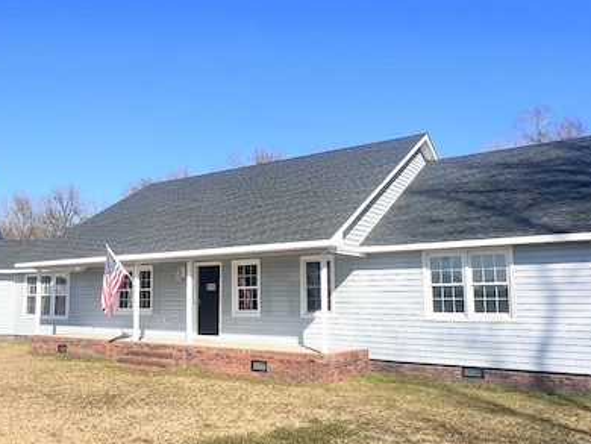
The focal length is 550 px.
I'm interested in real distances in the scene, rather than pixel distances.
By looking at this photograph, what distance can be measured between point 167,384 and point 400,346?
4994 millimetres

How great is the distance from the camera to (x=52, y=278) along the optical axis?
58.8ft

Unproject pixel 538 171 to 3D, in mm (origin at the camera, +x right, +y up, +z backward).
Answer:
(5652, 1153, -13764)

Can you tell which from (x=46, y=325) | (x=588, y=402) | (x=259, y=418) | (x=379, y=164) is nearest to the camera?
(x=259, y=418)

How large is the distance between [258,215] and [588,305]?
24.2ft

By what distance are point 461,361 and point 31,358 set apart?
11098 mm

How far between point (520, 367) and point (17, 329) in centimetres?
1822

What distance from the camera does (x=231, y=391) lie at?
32.0 ft

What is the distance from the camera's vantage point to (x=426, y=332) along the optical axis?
1168 cm

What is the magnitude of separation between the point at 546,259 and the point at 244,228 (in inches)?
259

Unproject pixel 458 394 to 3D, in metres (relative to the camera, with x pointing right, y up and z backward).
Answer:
(2.86, -3.10, -10.11)

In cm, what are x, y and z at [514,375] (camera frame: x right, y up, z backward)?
(405, -289, -1077)

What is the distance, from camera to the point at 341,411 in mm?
8388

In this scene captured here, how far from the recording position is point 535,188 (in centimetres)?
1270

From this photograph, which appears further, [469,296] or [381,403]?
[469,296]

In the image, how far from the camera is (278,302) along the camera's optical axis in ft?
44.3

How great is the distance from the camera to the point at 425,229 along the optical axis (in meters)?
12.1

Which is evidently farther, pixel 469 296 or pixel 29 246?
pixel 29 246

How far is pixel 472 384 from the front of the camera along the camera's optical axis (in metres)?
11.1

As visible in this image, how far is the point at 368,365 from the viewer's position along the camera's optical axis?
12.3 m

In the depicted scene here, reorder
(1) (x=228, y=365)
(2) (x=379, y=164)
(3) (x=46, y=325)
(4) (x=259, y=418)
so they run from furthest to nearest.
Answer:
1. (3) (x=46, y=325)
2. (2) (x=379, y=164)
3. (1) (x=228, y=365)
4. (4) (x=259, y=418)

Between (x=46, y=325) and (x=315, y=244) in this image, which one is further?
(x=46, y=325)

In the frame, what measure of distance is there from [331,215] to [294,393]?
13.7 feet
